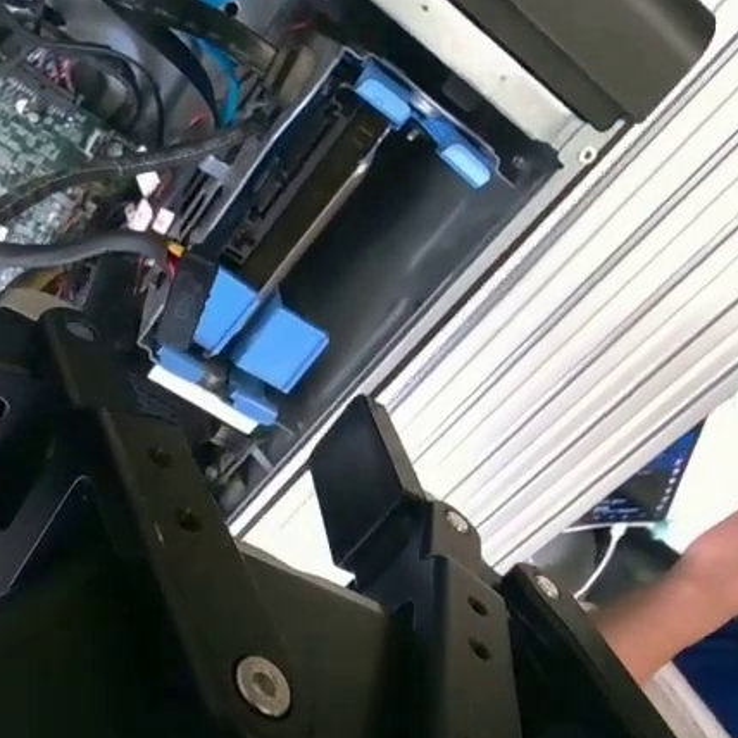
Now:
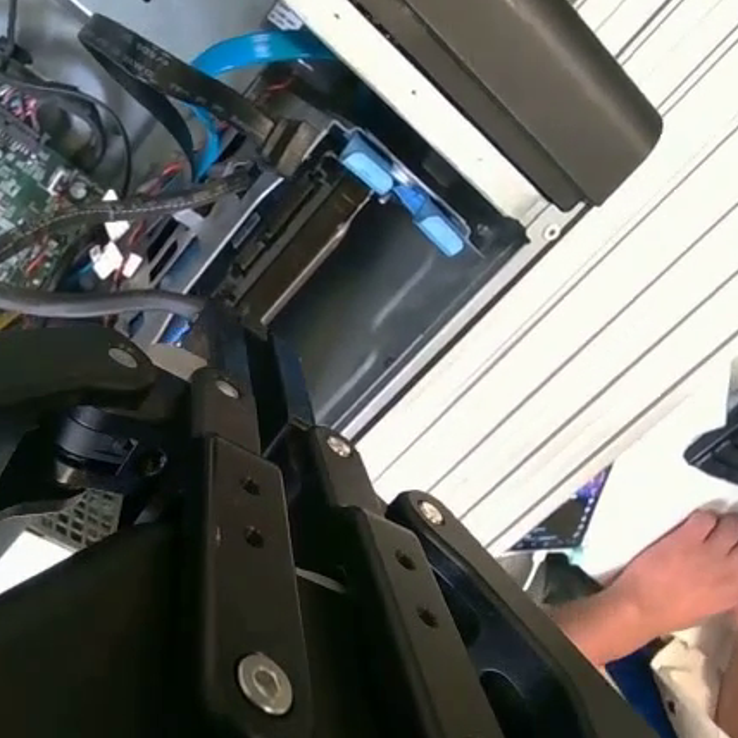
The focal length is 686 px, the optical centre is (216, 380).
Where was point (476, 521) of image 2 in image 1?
[538, 488]
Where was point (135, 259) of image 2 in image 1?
[167, 214]
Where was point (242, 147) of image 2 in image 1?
[261, 89]
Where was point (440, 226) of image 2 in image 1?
[463, 154]
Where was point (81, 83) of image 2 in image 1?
[115, 43]
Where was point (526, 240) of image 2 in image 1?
[559, 165]
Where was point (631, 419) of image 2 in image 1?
[716, 378]
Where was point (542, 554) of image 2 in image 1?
[621, 528]
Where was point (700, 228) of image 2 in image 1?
out of view
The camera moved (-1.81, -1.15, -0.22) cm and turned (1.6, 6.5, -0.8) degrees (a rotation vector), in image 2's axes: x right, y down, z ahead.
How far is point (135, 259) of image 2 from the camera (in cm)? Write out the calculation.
Match in image 1: (167, 214)
Lens distortion: small
Without the rotation = (167, 214) rotated by (-1.6, -6.5, 0.8) degrees = (91, 231)
Disparity in x = 91 - 135 = -44 px
Pixels from centre = 91 - 216 = -125 px
Depth = (focal length * move right - pixels from centre * move ahead) / disparity = (686 * (-1.81) - (-125) * (-0.22)) / (-44) = (-1241.66 - 27.5) / (-44) = -1269.16 / (-44) = 28.8 cm
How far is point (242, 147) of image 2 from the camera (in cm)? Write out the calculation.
Match in image 1: (261, 89)
Lens distortion: small
Without the rotation = (261, 89) rotated by (-1.6, -6.5, 0.8) degrees = (187, 112)
Disparity in x = 187 - 242 = -55 px
Pixels from centre = 187 - 216 = -29 px
Depth = (focal length * move right - pixels from centre * move ahead) / disparity = (686 * (-1.81) - (-29) * (-0.22)) / (-55) = (-1241.66 - 6.38) / (-55) = -1248.04 / (-55) = 22.7 cm
